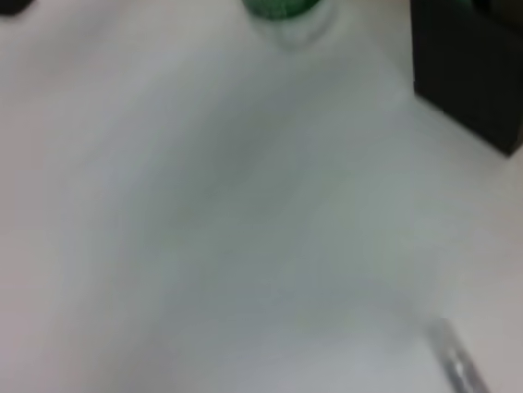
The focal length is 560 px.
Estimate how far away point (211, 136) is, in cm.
37.2
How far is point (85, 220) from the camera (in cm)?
37.0
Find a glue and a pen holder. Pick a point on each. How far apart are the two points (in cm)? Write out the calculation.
Glue: pixel (471, 385), depth: about 28.6 cm
Pen holder: pixel (490, 67), depth: about 26.2 cm
Gap in the image plane: about 15.4 cm
Depth gap = 28.6 - 26.2 = 2.4 cm
Straight-line distance = sqrt(gap in the image plane^2 + depth gap^2) = sqrt(15.4^2 + 2.4^2) = 15.6 cm
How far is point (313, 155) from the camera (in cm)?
35.0
